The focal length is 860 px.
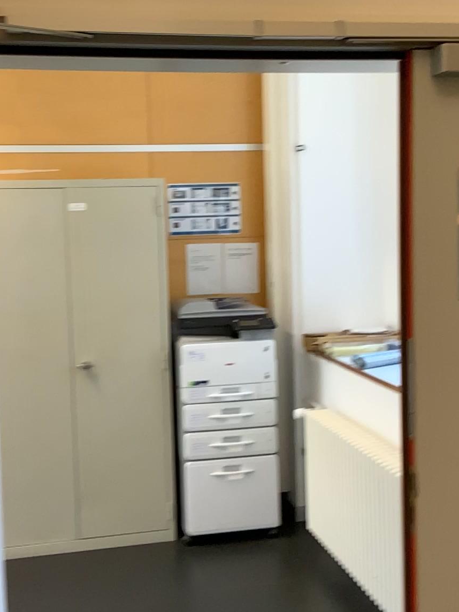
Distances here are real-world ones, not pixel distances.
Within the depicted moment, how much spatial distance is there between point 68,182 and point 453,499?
298 cm

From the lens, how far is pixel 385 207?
15.3 feet

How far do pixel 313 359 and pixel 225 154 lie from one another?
1.31 metres

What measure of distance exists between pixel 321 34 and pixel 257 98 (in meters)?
3.19

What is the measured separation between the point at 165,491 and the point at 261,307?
1.20 m

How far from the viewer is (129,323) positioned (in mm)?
4376

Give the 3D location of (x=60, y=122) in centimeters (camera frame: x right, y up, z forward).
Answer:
(-93, 101, 470)

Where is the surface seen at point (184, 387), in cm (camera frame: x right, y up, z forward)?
(-22, -41, 433)

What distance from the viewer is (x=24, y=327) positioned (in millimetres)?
4269

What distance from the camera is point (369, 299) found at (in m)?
4.69

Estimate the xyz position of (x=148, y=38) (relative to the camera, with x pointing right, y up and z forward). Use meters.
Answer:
(-0.16, 0.55, 1.74)

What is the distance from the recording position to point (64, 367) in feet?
14.2

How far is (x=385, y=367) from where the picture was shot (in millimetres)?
3904

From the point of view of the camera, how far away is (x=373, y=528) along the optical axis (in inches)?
139

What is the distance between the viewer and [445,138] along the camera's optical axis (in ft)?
6.21

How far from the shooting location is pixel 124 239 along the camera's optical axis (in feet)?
14.2
